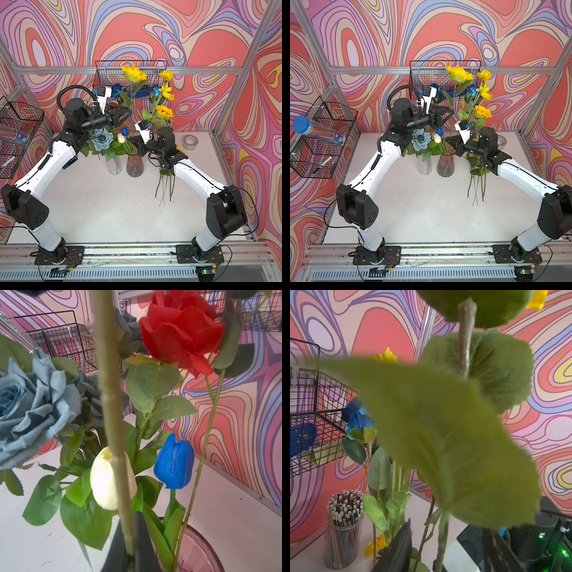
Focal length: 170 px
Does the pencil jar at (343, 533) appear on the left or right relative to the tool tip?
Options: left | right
left
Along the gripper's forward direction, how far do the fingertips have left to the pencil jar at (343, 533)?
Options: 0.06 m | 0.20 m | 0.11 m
0.20 m
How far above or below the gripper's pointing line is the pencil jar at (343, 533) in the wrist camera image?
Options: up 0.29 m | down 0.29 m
down 0.29 m
